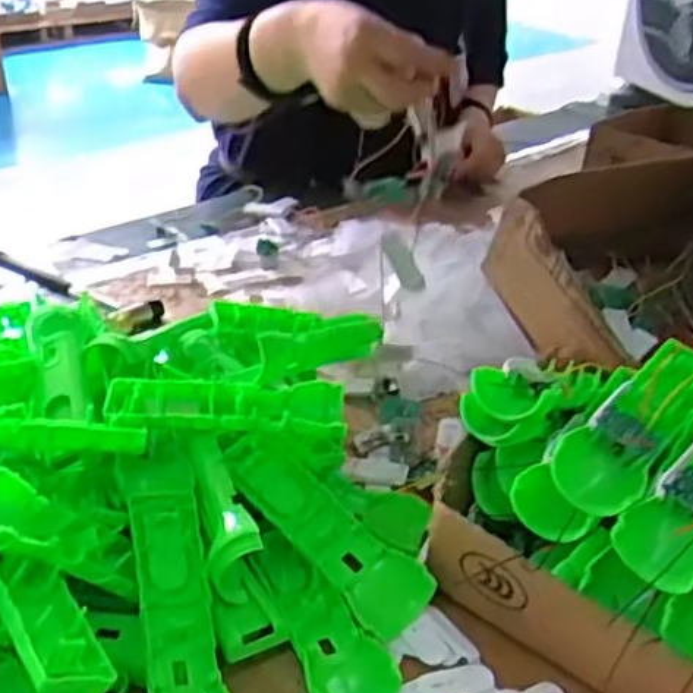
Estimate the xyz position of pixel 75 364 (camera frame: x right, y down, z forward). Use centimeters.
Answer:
(-19.8, 1.3, 64.1)

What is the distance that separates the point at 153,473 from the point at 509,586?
0.236 m

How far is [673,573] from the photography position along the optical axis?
1.524 ft

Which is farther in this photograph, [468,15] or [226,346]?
[468,15]

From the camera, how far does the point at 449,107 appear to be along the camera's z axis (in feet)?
3.946

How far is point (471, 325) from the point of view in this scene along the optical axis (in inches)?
33.72

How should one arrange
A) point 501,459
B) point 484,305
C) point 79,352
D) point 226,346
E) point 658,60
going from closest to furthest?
point 501,459
point 79,352
point 226,346
point 484,305
point 658,60

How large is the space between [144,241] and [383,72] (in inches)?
18.88

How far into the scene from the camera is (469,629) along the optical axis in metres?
0.561

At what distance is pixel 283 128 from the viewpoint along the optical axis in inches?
46.40

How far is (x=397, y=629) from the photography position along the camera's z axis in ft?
1.805

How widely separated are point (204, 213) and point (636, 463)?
741mm

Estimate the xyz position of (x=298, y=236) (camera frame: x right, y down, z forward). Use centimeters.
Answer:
(-5.7, -12.8, 104.5)

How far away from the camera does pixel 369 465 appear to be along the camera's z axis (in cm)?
70.2

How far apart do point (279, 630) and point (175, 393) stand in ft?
0.608

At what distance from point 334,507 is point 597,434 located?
168 millimetres

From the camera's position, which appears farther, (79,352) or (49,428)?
(79,352)

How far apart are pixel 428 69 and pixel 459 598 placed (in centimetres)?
38.6

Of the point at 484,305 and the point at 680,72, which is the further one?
the point at 680,72

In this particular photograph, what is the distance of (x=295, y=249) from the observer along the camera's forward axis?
1.020 metres

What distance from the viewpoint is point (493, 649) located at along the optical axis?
1.836ft

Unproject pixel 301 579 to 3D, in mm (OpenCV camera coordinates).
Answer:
(-30, 150, 566)

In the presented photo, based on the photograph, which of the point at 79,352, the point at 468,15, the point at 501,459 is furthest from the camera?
the point at 468,15
